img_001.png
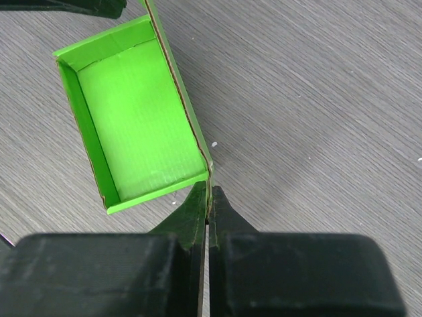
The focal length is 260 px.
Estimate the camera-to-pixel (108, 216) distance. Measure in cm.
~23.4 centimetres
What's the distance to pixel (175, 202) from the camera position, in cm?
~23.0 centimetres
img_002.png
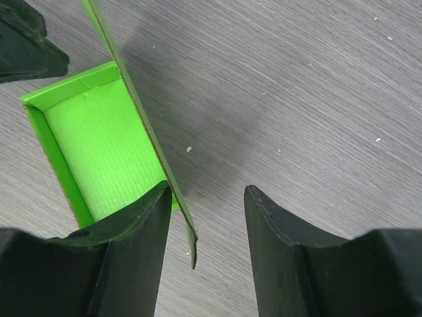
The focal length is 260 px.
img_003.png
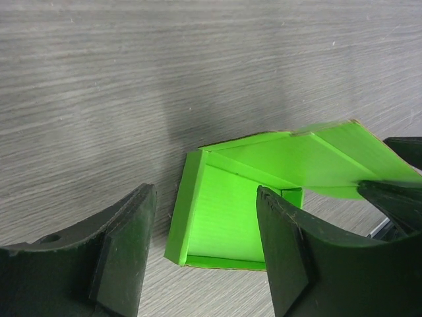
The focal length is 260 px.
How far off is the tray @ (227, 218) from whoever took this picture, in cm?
~22.9 centimetres
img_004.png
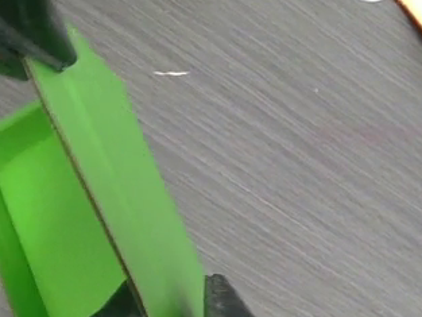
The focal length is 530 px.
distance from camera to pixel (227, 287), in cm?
~12.5 centimetres
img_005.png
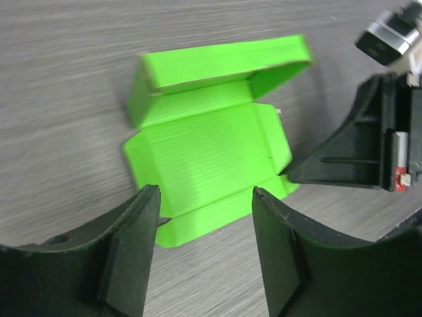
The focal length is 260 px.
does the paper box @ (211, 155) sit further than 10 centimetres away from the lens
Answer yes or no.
yes
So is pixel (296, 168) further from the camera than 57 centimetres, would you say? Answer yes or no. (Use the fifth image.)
no
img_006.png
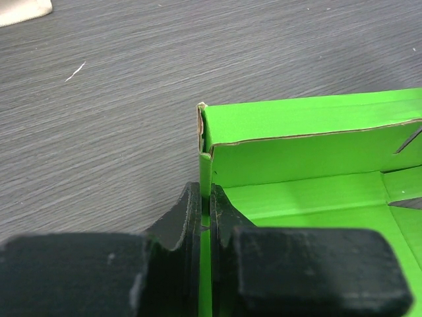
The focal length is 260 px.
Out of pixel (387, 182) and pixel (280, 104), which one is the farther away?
pixel (387, 182)
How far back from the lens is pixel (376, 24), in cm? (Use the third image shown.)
~36.7 centimetres
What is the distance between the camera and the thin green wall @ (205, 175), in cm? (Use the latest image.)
~11.2 centimetres
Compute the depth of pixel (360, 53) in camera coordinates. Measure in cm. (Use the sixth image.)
~23.7 centimetres
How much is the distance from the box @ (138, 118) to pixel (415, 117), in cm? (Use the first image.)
~23.2 centimetres
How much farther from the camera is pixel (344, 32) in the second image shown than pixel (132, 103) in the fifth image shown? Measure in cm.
3.1 centimetres
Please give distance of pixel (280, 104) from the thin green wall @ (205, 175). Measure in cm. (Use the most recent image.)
~4.3 centimetres
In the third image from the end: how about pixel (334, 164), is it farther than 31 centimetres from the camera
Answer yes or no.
yes
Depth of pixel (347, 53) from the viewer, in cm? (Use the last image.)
~23.7 centimetres
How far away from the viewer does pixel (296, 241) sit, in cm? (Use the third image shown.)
~8.2 centimetres
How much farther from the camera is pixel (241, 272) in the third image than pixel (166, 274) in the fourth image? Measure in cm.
11.6 centimetres
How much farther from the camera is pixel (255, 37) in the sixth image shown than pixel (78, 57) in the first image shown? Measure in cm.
3.9 centimetres
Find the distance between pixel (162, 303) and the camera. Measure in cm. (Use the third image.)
~20.4 centimetres
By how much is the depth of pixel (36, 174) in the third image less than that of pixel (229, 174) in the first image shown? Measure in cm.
7.8 centimetres
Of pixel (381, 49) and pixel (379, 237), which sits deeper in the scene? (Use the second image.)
pixel (381, 49)
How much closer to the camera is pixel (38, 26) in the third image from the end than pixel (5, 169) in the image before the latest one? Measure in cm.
7.3 centimetres
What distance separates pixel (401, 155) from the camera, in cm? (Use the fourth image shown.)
~41.1 centimetres
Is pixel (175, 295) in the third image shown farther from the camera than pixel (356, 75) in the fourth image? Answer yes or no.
no
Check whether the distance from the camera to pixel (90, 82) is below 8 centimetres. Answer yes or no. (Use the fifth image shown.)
no
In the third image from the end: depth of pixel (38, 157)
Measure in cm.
~24.1 centimetres
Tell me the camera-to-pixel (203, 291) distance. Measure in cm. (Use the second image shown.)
~24.2 centimetres
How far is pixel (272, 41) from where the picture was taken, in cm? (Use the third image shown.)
~25.0 centimetres
